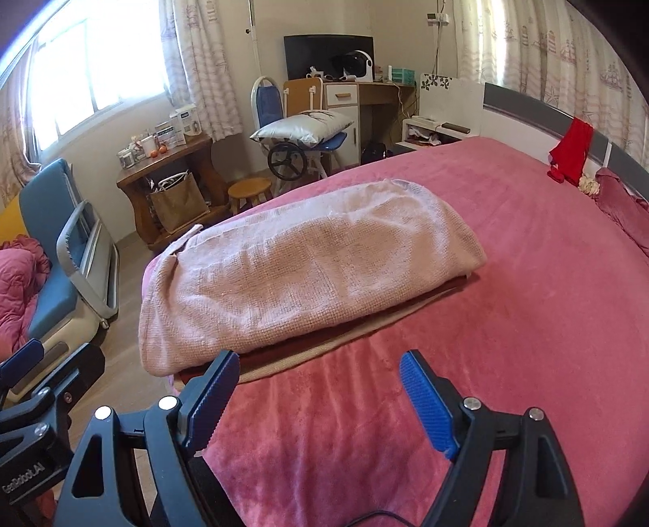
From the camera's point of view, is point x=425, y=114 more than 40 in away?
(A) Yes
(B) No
A
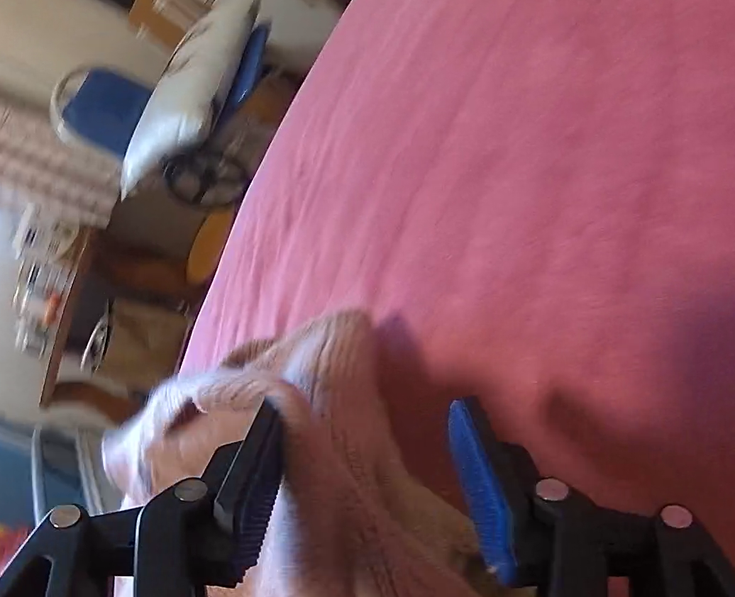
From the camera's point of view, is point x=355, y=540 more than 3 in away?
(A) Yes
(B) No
A
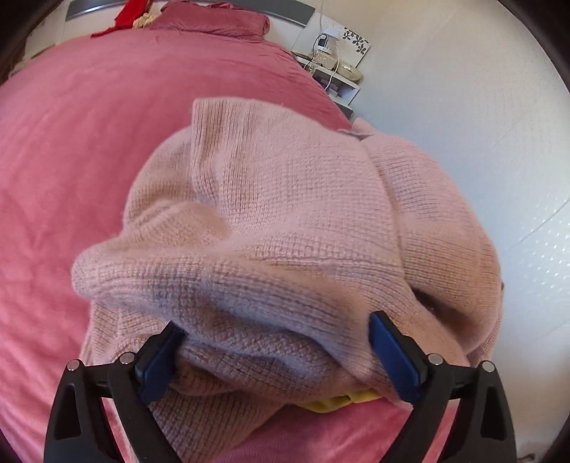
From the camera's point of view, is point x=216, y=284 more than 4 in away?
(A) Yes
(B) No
B
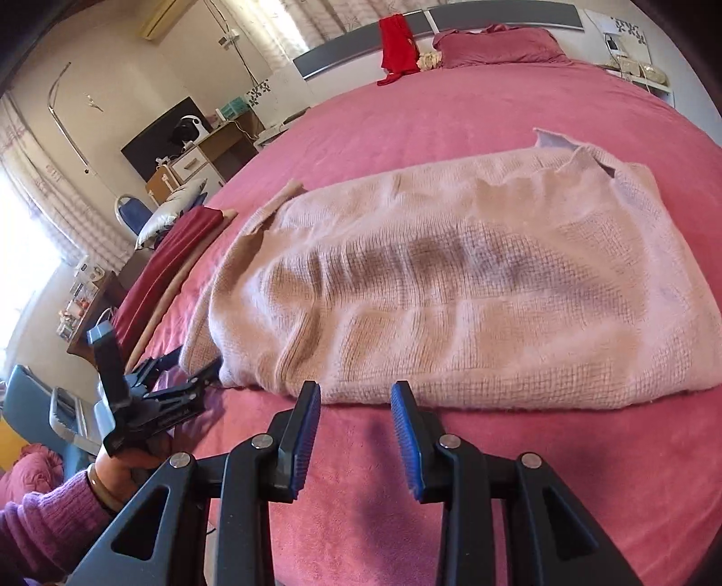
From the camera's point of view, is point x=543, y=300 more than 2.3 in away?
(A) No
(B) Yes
B
